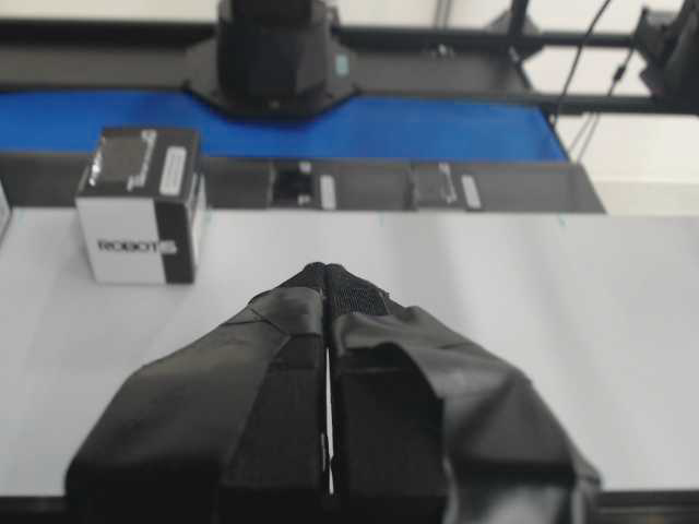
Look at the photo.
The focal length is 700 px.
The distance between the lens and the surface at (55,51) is 0.915 metres.
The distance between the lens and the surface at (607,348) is 0.348 metres.
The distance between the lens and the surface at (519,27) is 1.023 metres.
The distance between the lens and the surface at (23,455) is 0.286 metres.
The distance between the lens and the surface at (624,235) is 0.415 metres.
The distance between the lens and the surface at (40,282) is 0.358 metres.
